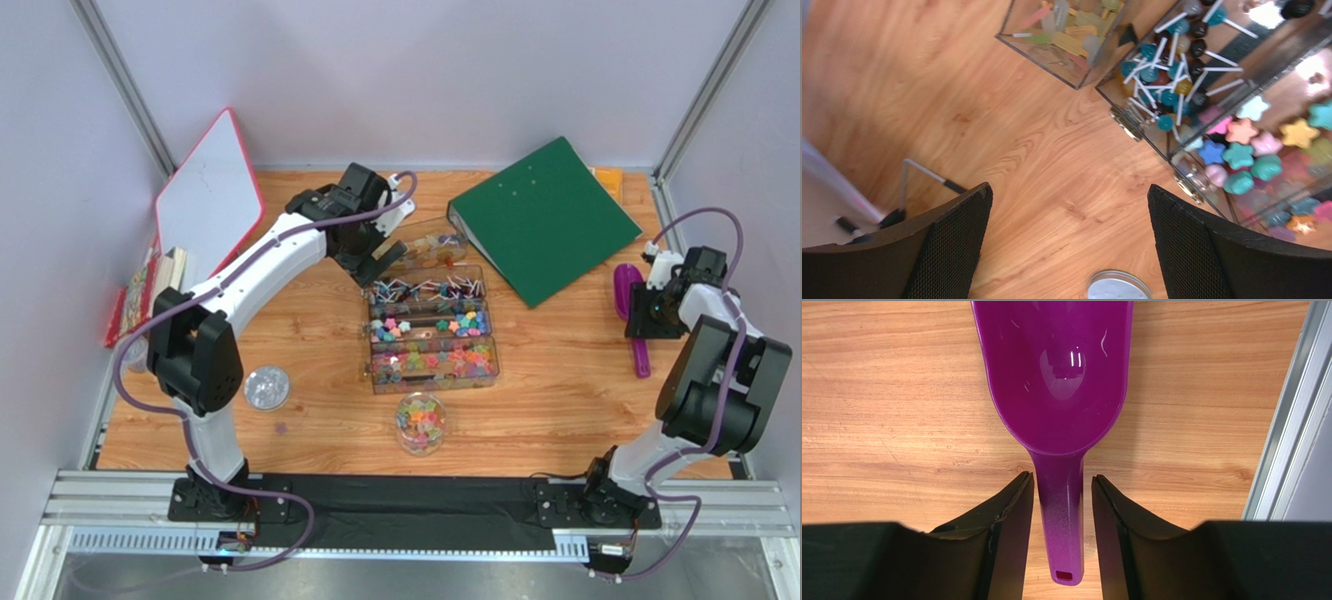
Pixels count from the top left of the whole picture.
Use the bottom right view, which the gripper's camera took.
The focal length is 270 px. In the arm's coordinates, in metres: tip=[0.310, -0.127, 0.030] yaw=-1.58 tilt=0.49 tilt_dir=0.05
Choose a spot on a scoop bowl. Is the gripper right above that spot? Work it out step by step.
Scoop bowl: at (1058, 369)
Where the gripper would land: (1062, 480)
Error right in the picture ≈ -0.002 m
Error up in the picture ≈ 0.060 m
Picture right, in the arm's axes = (cos(yaw), sin(yaw)) = (cos(-1.58), sin(-1.58)) = (-0.009, -1.000)
Picture up, in the arm's axes = (-sin(yaw), cos(yaw)) = (1.000, -0.009)
Move = error right × picture right + error up × picture up = -0.002 × (-0.009, -1.000) + 0.060 × (1.000, -0.009) = (0.060, 0.001) m
Target = tip + move = (0.310, -0.127) + (0.060, 0.001) = (0.370, -0.126) m
Distance to move = √(0.060² + 0.001²) = 0.060 m
Lined up (within 0.02 m)? 0.060 ≥ 0.02, so no
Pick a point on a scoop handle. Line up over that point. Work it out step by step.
Scoop handle: at (1060, 477)
Where the gripper would land: (1062, 480)
Error right in the picture ≈ 0.000 m
Error up in the picture ≈ 0.013 m
Picture right, in the arm's axes = (cos(yaw), sin(yaw)) = (cos(-1.58), sin(-1.58)) = (-0.009, -1.000)
Picture up, in the arm's axes = (-sin(yaw), cos(yaw)) = (1.000, -0.009)
Move = error right × picture right + error up × picture up = 0.000 × (-0.009, -1.000) + 0.013 × (1.000, -0.009) = (0.013, 0.000) m
Target = tip + move = (0.310, -0.127) + (0.013, 0.000) = (0.323, -0.127) m
Distance to move = √(0.013² + 0.000²) = 0.013 m
Lined up before moving (within 0.02 m)? 0.013 < 0.02, so yes
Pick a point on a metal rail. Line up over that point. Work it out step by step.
Metal rail: at (1294, 425)
Where the gripper would land: (1062, 480)
Error right in the picture ≈ 0.141 m
Error up in the picture ≈ 0.023 m
Picture right, in the arm's axes = (cos(yaw), sin(yaw)) = (cos(-1.58), sin(-1.58)) = (-0.009, -1.000)
Picture up, in the arm's axes = (-sin(yaw), cos(yaw)) = (1.000, -0.009)
Move = error right × picture right + error up × picture up = 0.141 × (-0.009, -1.000) + 0.023 × (1.000, -0.009) = (0.022, -0.141) m
Target = tip + move = (0.310, -0.127) + (0.022, -0.141) = (0.332, -0.268) m
Distance to move = √(0.022² + (-0.141)²) = 0.143 m
Lined up before moving (within 0.02 m)? 0.143 ≥ 0.02, so no
